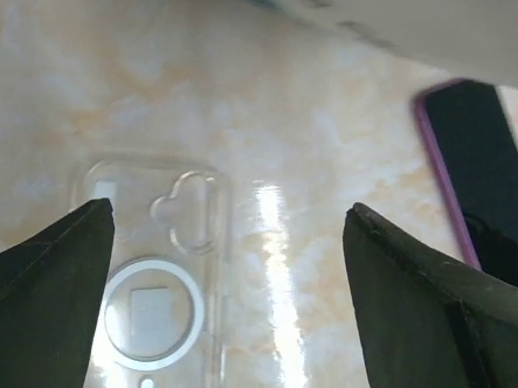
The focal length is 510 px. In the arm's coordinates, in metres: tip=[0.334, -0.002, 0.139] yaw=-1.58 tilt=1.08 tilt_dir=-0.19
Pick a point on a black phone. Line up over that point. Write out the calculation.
Black phone: at (498, 226)
Going straight down, the gripper lands at: (150, 228)
Offset right in the picture ≈ 0.230 m
Offset up in the picture ≈ 0.004 m
Picture right, in the arm's axes = (cos(yaw), sin(yaw)) = (cos(-1.58), sin(-1.58)) = (-0.009, -1.000)
Picture up, in the arm's axes = (-sin(yaw), cos(yaw)) = (1.000, -0.009)
Move = offset right × picture right + offset up × picture up = 0.230 × (-0.009, -1.000) + 0.004 × (1.000, -0.009) = (0.002, -0.230) m
New position = tip + move = (0.334, -0.002) + (0.002, -0.230) = (0.336, -0.232) m
Length of the move = √(0.002² + (-0.230)²) = 0.230 m
Already lined up (within 0.02 m)? 0.230 ≥ 0.02, so no
